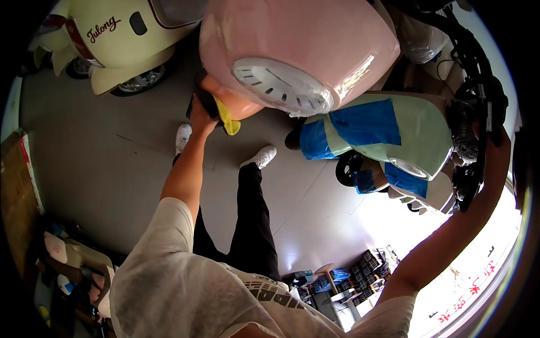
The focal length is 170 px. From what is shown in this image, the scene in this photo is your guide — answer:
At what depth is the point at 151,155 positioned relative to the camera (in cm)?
113.5

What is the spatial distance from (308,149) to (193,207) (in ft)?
1.959

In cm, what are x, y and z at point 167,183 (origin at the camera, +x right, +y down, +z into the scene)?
(-21.5, 2.7, 34.9)

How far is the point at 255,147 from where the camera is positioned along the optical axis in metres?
1.204

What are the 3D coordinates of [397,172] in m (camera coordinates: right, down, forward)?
(0.712, 0.009, 0.709)

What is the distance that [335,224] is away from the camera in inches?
79.67

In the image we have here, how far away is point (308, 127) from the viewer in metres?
0.761

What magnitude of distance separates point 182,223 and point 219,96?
1.657ft

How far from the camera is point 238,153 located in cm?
123.3

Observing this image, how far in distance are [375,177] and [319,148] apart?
630 mm

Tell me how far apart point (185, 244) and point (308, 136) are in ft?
2.232

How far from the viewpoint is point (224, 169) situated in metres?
1.280

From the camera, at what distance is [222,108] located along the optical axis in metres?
0.537

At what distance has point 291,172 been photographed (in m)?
1.344

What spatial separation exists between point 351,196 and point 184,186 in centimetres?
186.6

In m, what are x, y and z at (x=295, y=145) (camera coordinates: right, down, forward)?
(0.184, -0.146, 0.965)

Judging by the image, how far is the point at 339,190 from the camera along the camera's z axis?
161.8 cm
